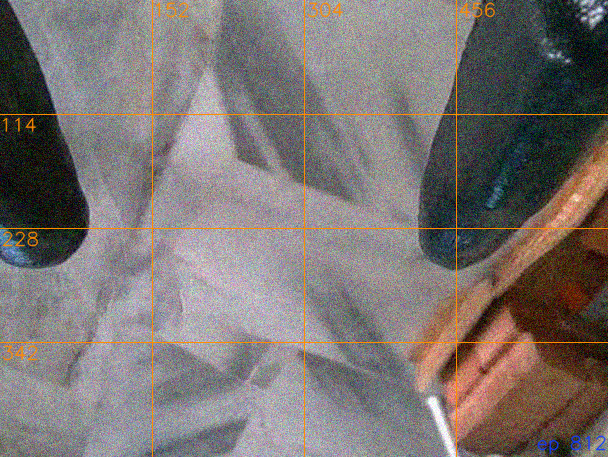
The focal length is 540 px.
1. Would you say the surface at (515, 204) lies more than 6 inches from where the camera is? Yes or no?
No.
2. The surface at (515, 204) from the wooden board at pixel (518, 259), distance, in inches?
32.3
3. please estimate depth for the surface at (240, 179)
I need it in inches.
34.3
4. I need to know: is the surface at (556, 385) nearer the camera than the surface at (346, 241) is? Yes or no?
Yes.
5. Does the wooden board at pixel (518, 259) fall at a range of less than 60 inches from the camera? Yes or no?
Yes.
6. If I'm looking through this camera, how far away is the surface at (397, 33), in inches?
29.7
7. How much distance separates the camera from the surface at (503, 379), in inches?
31.3
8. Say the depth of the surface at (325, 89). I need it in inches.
31.4
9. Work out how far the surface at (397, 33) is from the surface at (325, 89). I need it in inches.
4.8
